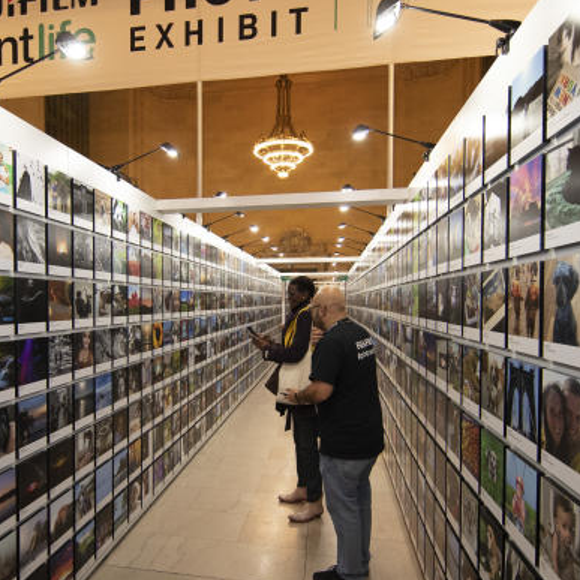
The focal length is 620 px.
farther target (the person holding phone seen at 298,414, the standing man seen at 343,433): person holding phone
depth to the point at 319,20 (centimeters): 402
the gray trousers seen at 349,513 z distance from camera (centimeters): 347
distance from camera to the point at 342,393 (centimeters): 339
